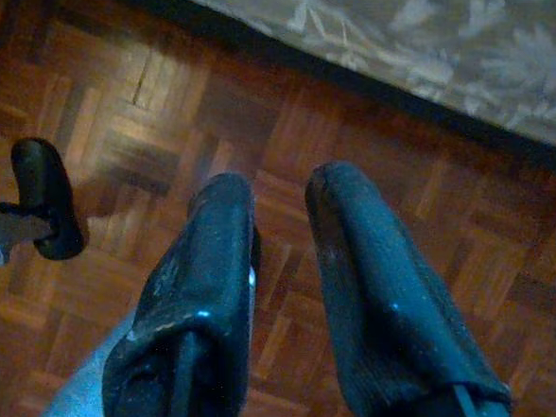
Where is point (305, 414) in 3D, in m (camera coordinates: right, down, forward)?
(0.055, 0.408, 0.747)

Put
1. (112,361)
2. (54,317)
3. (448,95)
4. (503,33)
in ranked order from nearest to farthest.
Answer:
(112,361)
(503,33)
(448,95)
(54,317)

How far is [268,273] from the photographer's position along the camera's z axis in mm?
695

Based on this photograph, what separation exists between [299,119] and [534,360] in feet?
2.132

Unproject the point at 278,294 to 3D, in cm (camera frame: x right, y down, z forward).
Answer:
(0.0, 16.0, 70.3)

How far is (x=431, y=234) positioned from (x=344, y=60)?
36.8 centimetres

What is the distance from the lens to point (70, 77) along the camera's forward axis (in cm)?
62.1

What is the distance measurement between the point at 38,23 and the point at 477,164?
768mm

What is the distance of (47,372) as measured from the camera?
0.712m

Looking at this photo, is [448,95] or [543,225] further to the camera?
[543,225]

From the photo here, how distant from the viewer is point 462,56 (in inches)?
16.65

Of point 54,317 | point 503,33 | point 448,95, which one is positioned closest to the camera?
point 503,33

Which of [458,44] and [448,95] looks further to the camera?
[448,95]

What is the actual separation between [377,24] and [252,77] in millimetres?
267

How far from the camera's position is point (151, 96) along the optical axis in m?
0.630

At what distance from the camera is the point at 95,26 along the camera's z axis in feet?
1.998

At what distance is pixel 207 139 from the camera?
64.8 centimetres

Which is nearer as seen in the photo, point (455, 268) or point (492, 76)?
point (492, 76)

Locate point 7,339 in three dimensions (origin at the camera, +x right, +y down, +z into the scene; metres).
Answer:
(-0.498, 0.242, 0.694)

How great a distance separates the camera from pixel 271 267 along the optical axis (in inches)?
27.26

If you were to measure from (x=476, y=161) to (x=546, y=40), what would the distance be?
1.099 ft

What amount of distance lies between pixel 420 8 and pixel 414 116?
299 millimetres

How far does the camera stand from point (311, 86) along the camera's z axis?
2.079 ft
